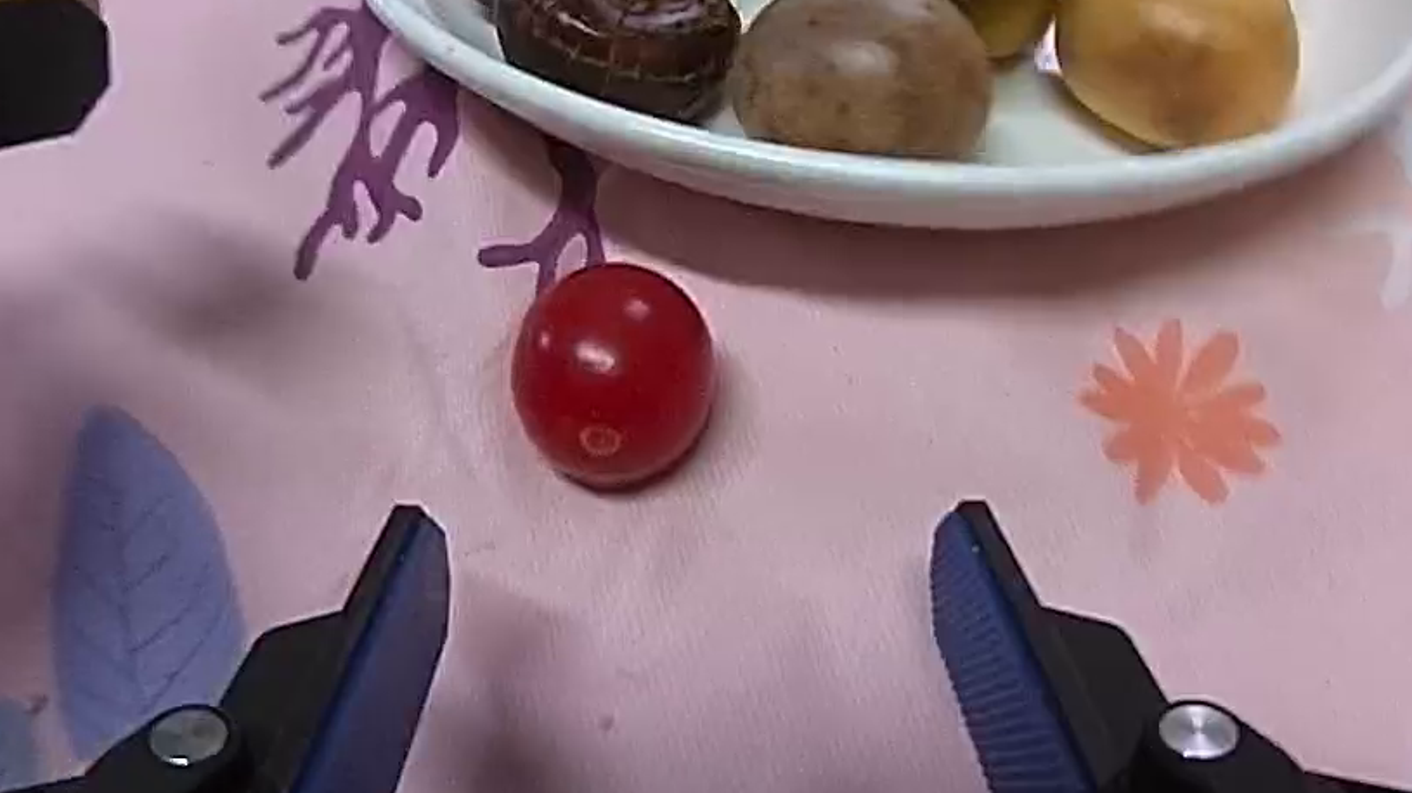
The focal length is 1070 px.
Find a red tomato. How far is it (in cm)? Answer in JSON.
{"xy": [617, 366], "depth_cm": 14.0}
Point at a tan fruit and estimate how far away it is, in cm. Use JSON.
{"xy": [1175, 37], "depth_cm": 15.8}
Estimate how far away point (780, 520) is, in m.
0.146
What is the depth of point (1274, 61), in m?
0.156
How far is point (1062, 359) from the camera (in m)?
0.160
